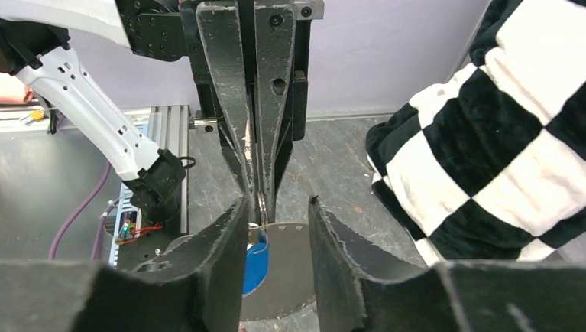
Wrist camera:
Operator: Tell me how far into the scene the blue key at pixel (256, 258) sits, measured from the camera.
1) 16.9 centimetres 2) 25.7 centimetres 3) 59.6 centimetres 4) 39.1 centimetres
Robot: 1) 16.9 centimetres
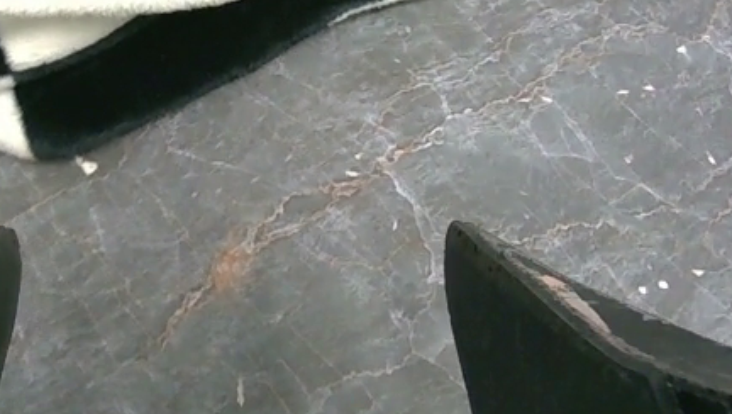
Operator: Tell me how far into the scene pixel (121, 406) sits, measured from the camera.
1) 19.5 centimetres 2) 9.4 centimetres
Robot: 1) 19.5 centimetres
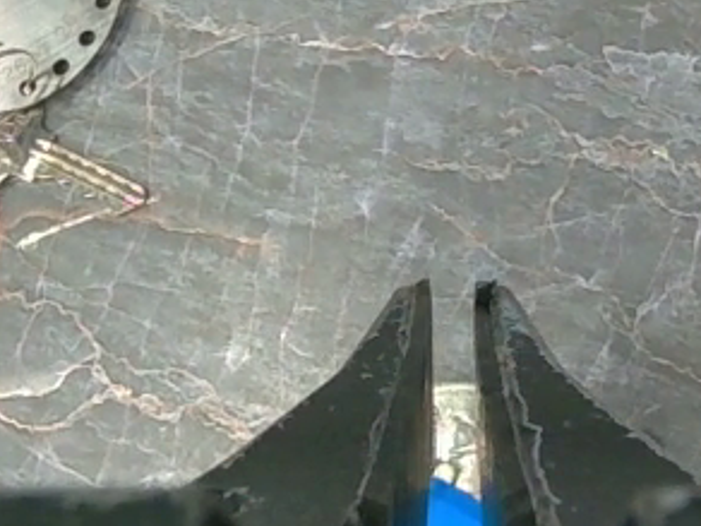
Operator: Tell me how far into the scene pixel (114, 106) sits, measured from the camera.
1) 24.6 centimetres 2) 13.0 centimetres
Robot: 1) 24.6 centimetres
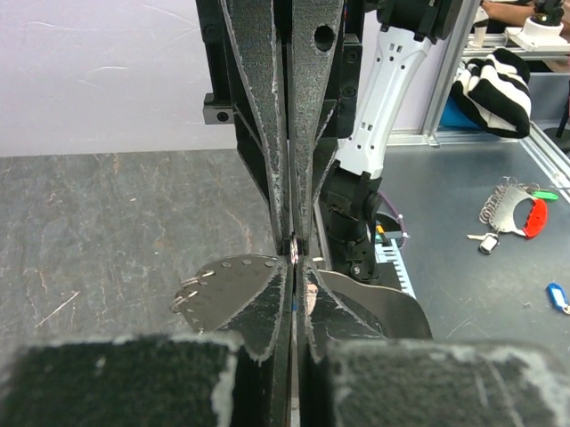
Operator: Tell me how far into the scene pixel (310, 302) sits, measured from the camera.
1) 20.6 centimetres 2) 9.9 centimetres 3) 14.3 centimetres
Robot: 2) 9.9 centimetres
